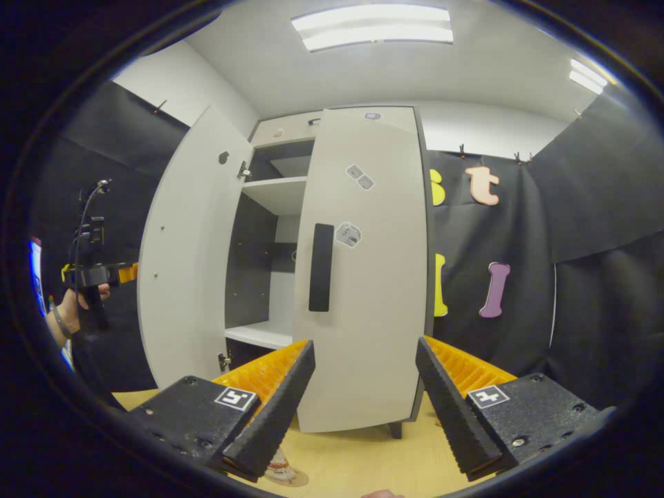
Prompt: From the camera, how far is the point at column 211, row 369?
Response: 43.0 cm

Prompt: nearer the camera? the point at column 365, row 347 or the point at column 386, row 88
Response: The point at column 365, row 347

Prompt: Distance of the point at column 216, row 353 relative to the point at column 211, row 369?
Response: 5.5 cm

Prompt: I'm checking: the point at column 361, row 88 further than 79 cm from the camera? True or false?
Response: True

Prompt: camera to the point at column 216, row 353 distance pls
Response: 46.3 cm

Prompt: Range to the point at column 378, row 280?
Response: 40.7 cm

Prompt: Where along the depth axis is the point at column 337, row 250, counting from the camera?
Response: 40.4 cm

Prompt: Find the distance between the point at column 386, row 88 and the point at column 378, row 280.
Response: 184.6 cm

